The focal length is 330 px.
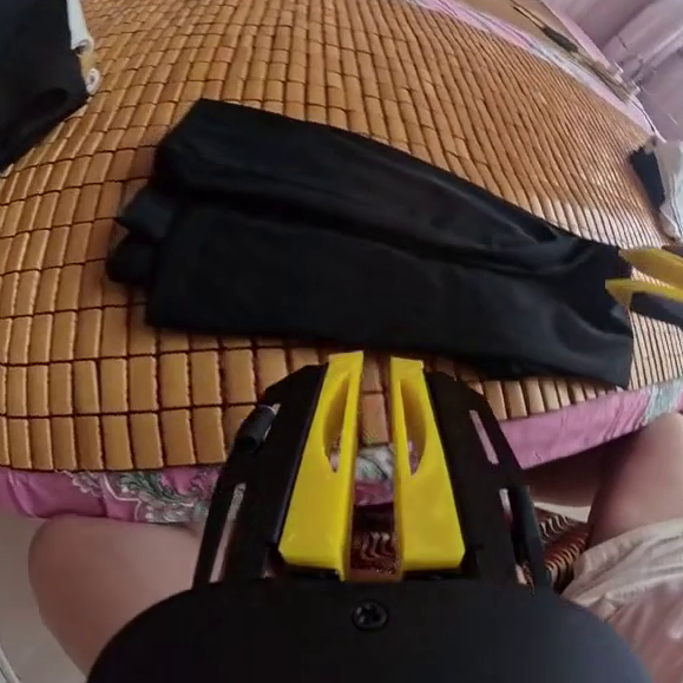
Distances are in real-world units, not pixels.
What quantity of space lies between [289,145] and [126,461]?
261 mm

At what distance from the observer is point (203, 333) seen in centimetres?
21.0

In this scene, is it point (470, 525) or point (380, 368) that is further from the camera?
point (380, 368)

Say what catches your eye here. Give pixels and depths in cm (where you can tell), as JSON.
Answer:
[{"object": "black pants", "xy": [367, 249], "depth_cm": 24.7}, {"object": "bamboo mat", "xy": [308, 37]}]

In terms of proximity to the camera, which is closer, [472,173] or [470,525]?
[470,525]

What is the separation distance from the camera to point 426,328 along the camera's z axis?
241 mm

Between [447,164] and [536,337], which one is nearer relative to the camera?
[536,337]

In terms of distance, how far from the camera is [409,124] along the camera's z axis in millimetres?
315

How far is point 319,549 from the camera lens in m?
0.061

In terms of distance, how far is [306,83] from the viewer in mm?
296

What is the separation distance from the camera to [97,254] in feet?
0.672

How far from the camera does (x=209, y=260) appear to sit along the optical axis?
0.215m

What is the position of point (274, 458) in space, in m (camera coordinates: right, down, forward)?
(-0.017, 0.029, 0.081)

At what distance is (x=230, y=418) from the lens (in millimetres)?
201

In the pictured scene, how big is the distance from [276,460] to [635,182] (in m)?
0.797

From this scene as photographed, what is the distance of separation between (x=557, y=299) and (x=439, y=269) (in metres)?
0.135

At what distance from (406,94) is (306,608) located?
1.477 ft

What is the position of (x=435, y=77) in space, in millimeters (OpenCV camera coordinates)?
(118, -366, 362)
